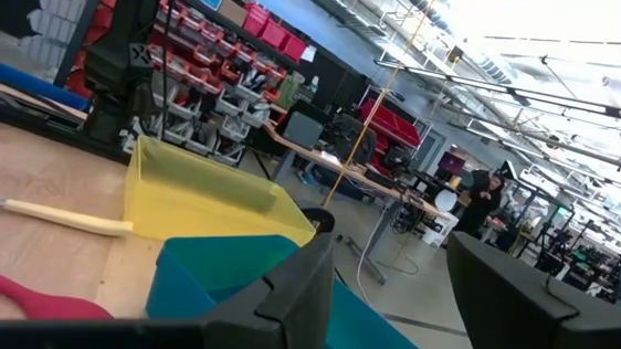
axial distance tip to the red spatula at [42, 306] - 123 mm
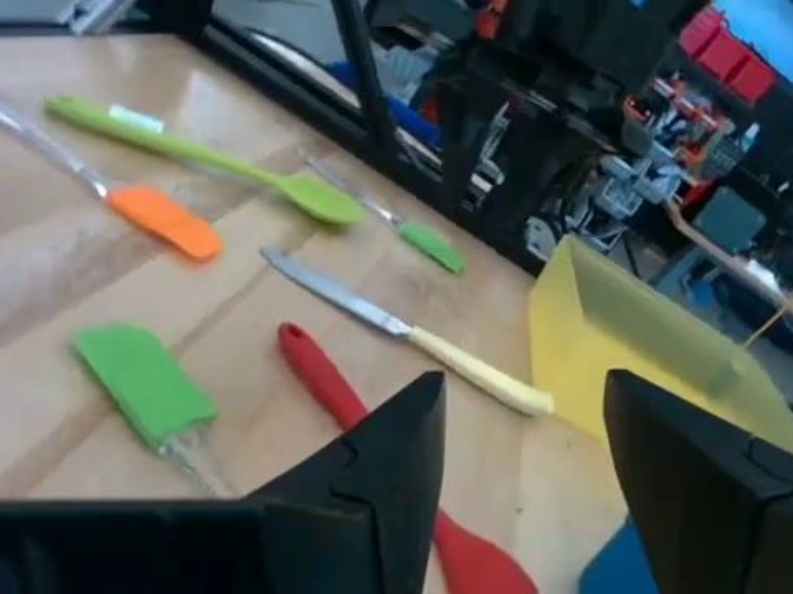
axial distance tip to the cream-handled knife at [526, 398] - 216 mm
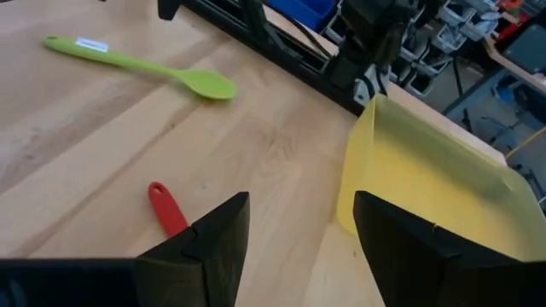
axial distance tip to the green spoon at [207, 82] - 242 mm
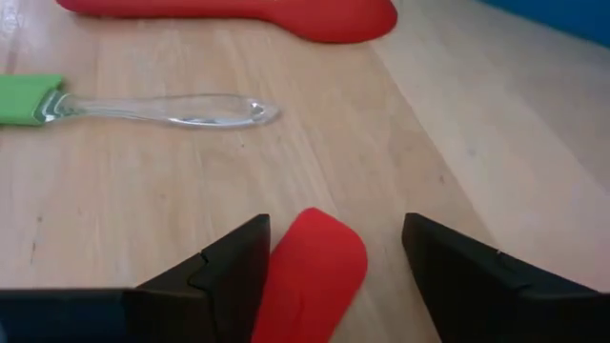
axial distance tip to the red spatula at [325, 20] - 84 mm
